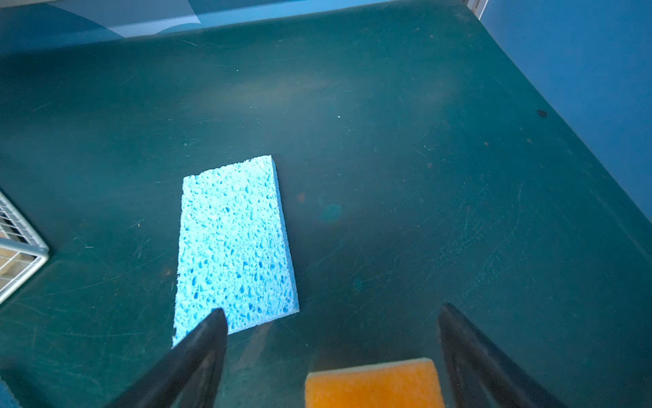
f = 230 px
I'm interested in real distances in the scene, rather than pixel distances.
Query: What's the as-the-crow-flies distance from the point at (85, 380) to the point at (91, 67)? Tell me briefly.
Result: It comes to 33.5 cm.
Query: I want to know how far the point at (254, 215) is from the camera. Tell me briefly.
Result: Roughly 17.1 cm from the viewpoint.
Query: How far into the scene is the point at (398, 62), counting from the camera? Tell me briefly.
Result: Close to 27.4 cm.
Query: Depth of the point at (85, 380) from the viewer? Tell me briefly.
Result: About 13.8 cm.
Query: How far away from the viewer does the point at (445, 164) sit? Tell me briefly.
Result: Close to 20.5 cm.
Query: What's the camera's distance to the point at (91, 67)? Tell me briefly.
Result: The depth is 29.2 cm.
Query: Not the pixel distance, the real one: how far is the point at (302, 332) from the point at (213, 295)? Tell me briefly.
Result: 6.1 cm
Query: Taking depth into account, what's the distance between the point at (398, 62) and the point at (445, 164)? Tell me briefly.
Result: About 14.0 cm.
